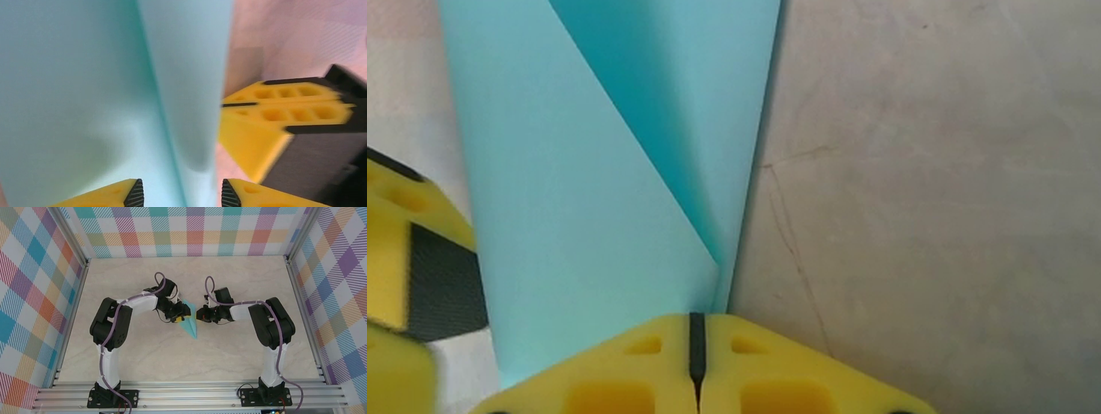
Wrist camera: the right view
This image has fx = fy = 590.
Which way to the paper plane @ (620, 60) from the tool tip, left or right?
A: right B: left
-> B
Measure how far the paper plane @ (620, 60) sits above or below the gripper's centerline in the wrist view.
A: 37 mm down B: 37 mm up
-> B
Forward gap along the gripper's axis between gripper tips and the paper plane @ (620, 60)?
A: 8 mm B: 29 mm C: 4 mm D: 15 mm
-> B
